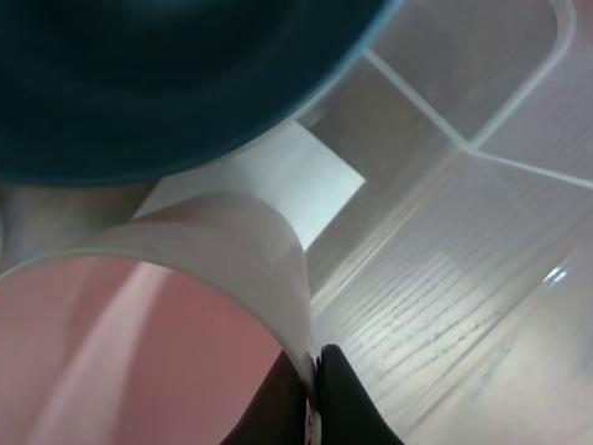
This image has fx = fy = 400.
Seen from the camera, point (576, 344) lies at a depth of 0.20 metres.
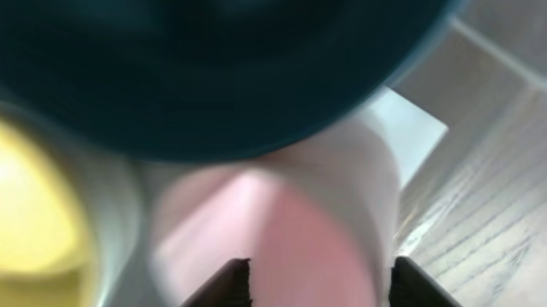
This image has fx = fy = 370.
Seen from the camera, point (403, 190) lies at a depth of 0.19 metres.
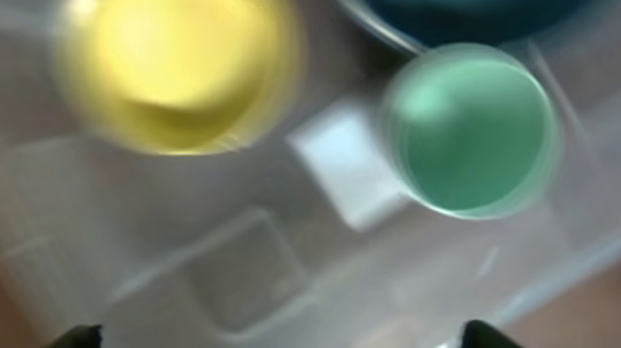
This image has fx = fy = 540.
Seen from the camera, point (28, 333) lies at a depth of 0.37 metres.
